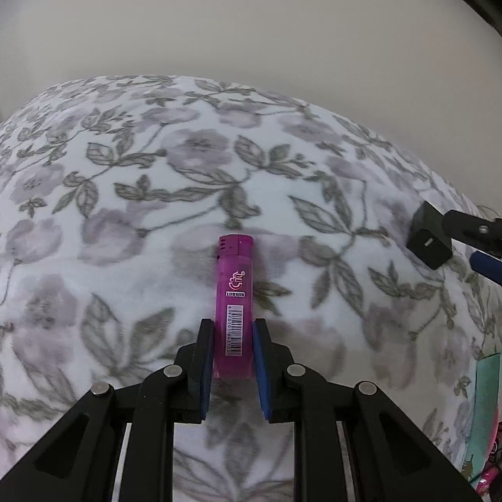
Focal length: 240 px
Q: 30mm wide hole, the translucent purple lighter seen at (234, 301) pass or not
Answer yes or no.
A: Yes.
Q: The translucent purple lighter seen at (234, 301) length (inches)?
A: 3.1in.
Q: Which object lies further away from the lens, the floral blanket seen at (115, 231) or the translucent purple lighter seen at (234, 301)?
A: The floral blanket.
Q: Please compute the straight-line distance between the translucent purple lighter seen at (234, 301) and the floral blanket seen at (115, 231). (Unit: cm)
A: 9.9cm.
